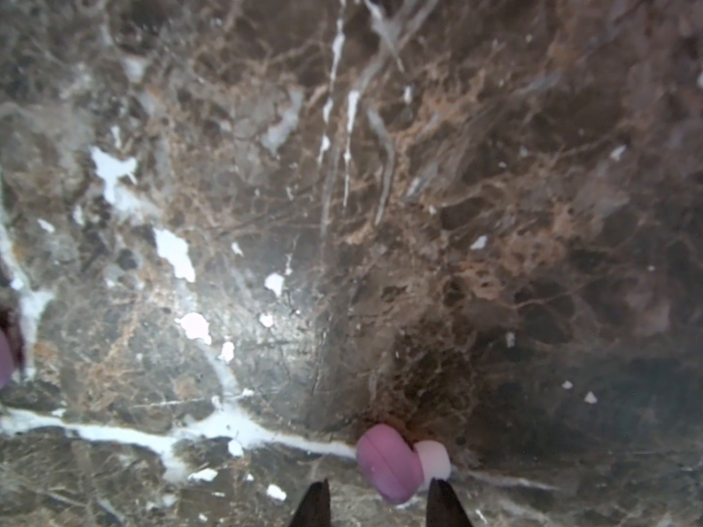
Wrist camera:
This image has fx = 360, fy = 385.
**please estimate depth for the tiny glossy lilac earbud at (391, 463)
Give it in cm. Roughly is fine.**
9 cm from the camera.

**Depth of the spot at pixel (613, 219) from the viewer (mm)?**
88 mm.

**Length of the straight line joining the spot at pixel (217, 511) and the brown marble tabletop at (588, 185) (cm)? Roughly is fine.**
Roughly 15 cm in a straight line.

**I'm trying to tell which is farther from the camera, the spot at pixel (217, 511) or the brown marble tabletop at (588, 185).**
The spot at pixel (217, 511), it's more distant.

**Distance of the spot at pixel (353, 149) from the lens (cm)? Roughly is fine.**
9 cm from the camera.

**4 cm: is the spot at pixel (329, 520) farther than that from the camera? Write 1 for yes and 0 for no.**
1

